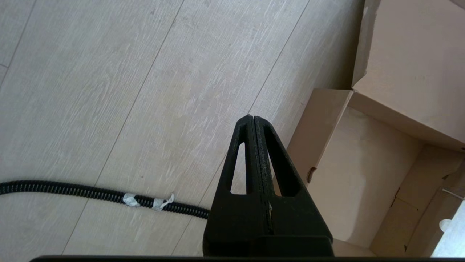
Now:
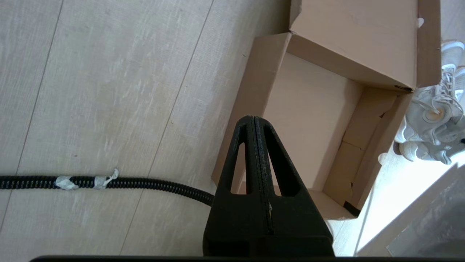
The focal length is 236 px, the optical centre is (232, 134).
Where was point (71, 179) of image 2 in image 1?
[135, 197]
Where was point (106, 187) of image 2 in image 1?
[162, 209]
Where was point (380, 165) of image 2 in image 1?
[442, 232]
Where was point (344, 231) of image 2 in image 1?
out of view
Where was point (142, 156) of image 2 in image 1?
[197, 185]
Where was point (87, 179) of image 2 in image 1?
[148, 199]
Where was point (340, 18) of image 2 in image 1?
[403, 79]
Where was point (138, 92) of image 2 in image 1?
[203, 127]
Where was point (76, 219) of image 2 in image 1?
[130, 234]
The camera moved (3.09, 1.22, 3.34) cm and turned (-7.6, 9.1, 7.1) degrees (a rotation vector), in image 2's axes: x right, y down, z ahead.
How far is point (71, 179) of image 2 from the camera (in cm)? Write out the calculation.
In image 1: (135, 197)
Lens distortion: small
Without the rotation = (135, 197) rotated by (7.6, -9.1, -7.1) degrees = (99, 182)
Disparity in x = 99 − 71 = 28 px
Pixels from centre = 99 − 232 = -133 px
Depth = (focal length × move right − pixels from centre × move ahead) ÷ disparity = (236 × 3.09 − (-133) × 3.34) ÷ 28 = (729.24 − (-444.22)) ÷ 28 = 1173.46 ÷ 28 = 41.9 cm
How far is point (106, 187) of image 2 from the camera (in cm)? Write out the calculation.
In image 1: (162, 209)
Lens distortion: small
Without the rotation = (162, 209) rotated by (7.6, -9.1, -7.1) degrees = (131, 190)
Disparity in x = 131 − 106 = 25 px
Pixels from centre = 131 − 232 = -101 px
Depth = (focal length × move right − pixels from centre × move ahead) ÷ disparity = (236 × 3.09 − (-101) × 3.34) ÷ 25 = (729.24 − (-337.34)) ÷ 25 = 1066.58 ÷ 25 = 42.7 cm
